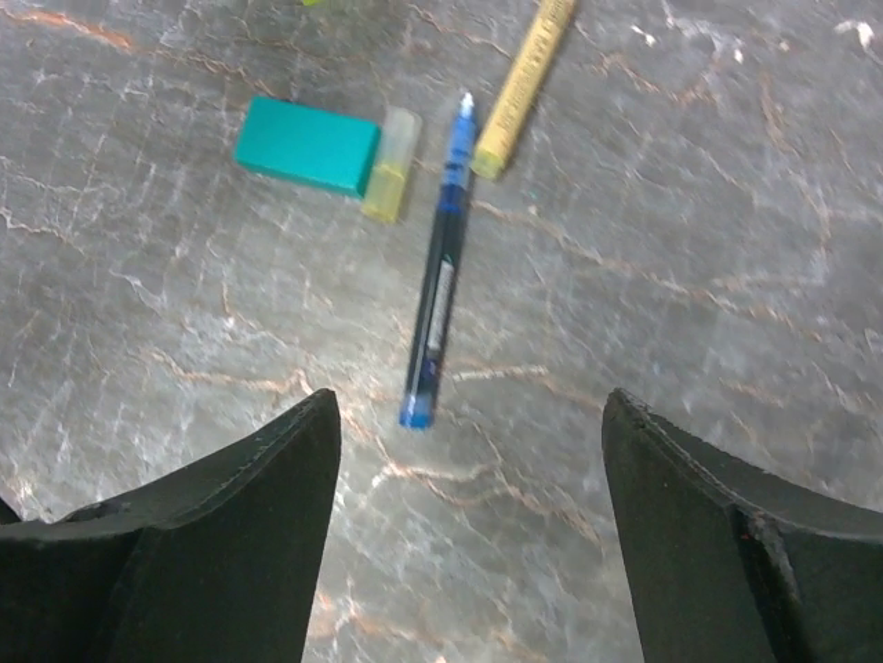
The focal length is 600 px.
With the photo rotated by one half turn, is the teal block at pixel (306, 145) to the left or right of the blue pen at pixel (444, 249)?
=> right
Which way, right or left in the camera's view, would the tan-yellow pen at pixel (515, 102) move if kicked on the side turned toward the teal block at pixel (306, 145)?
=> right
